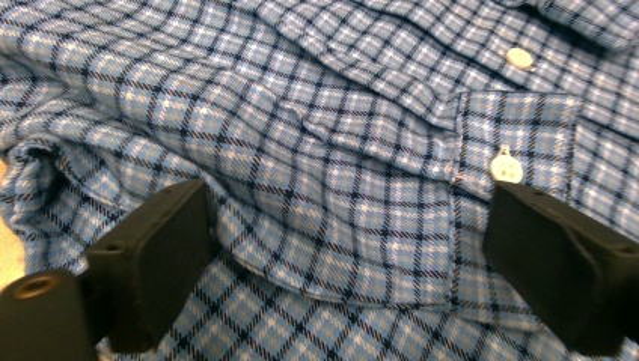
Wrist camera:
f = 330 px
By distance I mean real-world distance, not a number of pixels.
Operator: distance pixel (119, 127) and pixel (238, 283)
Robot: 6.0 centimeters
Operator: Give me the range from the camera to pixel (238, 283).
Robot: 9.5 centimeters
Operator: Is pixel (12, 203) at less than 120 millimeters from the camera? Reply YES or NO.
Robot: YES
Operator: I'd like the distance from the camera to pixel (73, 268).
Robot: 9.2 centimeters
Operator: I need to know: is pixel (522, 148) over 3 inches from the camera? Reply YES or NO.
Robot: YES
